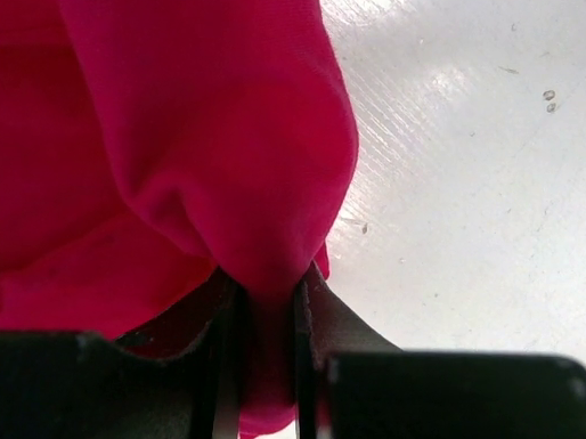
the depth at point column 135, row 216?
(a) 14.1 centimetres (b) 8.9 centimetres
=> (a) 14.1 centimetres
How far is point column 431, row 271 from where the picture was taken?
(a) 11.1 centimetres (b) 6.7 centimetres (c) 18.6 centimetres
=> (c) 18.6 centimetres
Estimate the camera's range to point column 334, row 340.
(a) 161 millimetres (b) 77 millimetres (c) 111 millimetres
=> (b) 77 millimetres
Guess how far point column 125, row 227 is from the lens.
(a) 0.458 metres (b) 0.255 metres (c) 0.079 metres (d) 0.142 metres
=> (d) 0.142 metres
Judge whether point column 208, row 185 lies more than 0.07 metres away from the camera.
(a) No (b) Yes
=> (b) Yes
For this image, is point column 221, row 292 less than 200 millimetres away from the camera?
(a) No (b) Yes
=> (b) Yes
